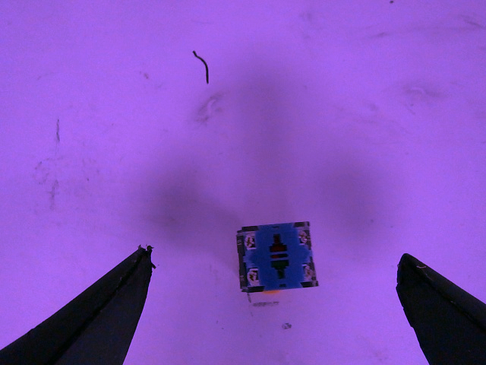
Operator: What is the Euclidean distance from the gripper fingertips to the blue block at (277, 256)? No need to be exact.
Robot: The blue block at (277, 256) is 4 centimetres away.
